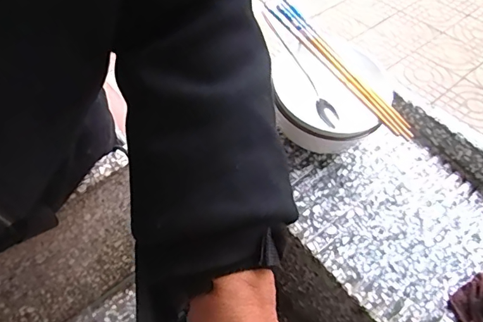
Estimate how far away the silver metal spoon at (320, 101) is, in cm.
54.2
